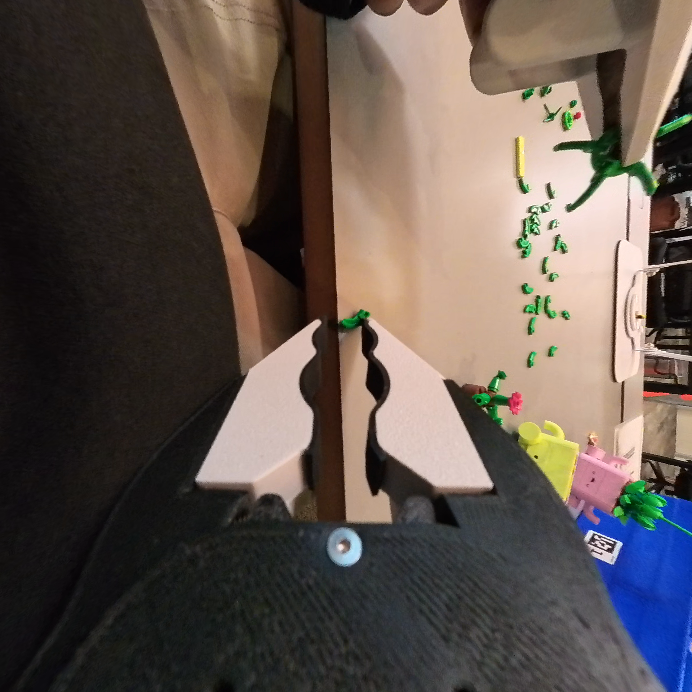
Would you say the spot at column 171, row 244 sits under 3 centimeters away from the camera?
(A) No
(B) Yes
(A) No

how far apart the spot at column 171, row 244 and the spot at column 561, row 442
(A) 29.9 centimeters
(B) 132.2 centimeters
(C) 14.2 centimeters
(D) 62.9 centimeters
(A) 29.9 centimeters

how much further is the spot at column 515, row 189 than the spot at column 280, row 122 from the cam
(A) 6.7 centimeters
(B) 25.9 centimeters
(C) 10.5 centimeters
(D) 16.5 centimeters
(A) 6.7 centimeters

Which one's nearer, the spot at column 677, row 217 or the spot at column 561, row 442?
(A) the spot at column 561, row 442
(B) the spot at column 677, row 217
(A) the spot at column 561, row 442

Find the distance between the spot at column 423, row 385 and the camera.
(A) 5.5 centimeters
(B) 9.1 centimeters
(B) 9.1 centimeters

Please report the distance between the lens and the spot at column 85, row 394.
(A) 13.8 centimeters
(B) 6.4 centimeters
(B) 6.4 centimeters

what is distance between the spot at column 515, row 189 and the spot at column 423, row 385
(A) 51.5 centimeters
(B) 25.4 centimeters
(B) 25.4 centimeters

